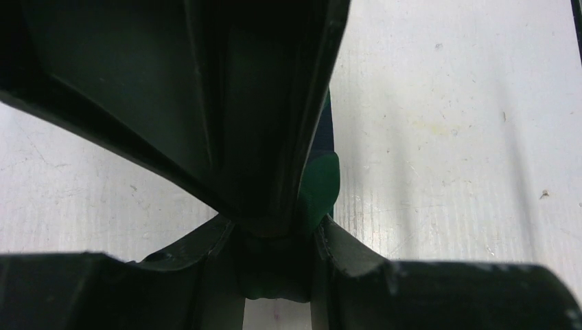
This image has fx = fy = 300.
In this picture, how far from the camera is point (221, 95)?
0.062 metres

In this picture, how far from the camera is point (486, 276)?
0.032 metres

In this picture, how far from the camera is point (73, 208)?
0.151 metres

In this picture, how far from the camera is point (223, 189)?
0.081 metres

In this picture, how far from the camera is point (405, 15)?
0.181 metres

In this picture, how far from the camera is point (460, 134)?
0.172 metres

